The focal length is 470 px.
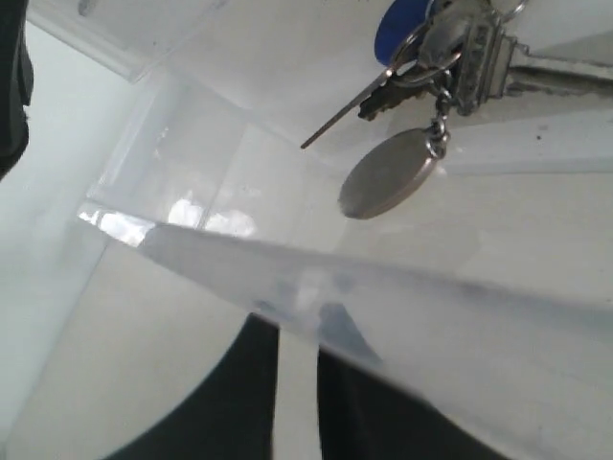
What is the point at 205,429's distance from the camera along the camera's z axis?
0.215 ft

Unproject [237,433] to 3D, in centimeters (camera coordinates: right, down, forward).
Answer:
(-0.9, 3.0, 6.5)

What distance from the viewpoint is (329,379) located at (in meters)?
0.09

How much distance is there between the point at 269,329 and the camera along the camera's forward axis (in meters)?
0.10

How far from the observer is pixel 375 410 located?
0.07 metres

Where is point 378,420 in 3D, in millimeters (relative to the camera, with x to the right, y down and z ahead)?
(11, 31, 69)

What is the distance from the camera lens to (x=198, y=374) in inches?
12.83

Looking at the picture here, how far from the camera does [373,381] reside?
0.08 metres

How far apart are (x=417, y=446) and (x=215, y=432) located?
0.088 feet

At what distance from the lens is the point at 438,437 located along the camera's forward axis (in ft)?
0.21

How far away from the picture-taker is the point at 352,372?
85 millimetres
